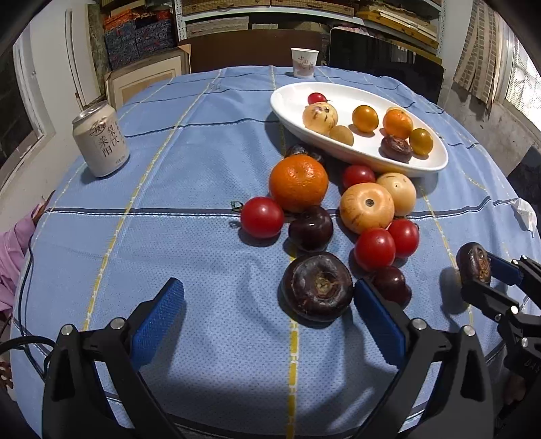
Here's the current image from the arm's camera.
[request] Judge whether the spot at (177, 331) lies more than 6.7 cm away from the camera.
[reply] Yes.
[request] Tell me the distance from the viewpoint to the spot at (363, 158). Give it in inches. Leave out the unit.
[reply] 6.4
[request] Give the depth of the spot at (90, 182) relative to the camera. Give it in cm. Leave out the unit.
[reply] 20.0
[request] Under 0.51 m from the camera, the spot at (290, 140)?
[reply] Yes.
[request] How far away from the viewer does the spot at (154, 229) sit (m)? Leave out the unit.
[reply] 0.158
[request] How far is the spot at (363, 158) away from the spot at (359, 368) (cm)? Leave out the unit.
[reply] 16.2
